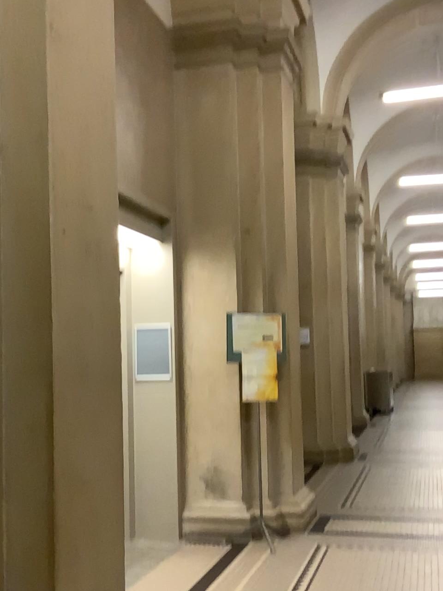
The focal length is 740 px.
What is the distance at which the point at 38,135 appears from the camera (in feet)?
7.92

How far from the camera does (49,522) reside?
2.31 metres

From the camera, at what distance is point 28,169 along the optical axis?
2408 millimetres

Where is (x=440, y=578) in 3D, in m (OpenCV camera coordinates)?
(1.38, 1.78, 4.56)

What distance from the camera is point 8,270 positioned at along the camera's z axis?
2.37 m

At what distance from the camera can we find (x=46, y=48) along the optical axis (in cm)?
245

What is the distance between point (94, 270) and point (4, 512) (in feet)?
2.87

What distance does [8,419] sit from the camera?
2.34 meters

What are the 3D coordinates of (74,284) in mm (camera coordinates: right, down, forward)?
(-501, -38, 2526)

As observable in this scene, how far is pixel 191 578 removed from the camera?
4.75 meters

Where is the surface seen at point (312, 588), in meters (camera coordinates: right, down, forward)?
(0.56, 1.80, 4.47)

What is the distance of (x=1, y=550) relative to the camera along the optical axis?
2.30 metres

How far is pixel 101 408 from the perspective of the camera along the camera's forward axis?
2.62 m
